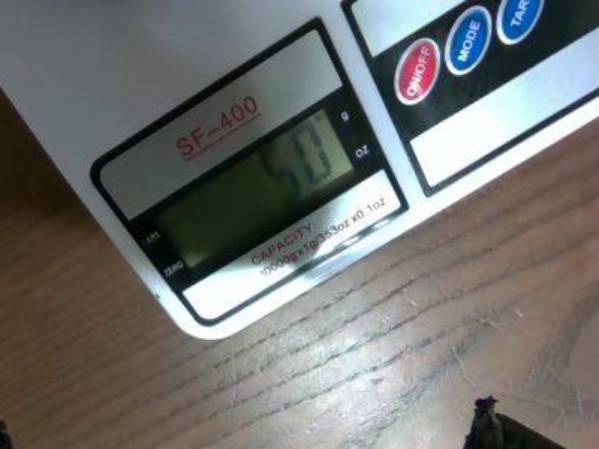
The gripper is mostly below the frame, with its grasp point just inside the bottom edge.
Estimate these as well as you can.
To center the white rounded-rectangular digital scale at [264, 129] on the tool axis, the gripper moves 0.007 metres to the right and 0.050 metres up.
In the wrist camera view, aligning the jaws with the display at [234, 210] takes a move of 0.001 metres to the left and 0.029 metres up.
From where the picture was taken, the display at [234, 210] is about 0.131 metres away.
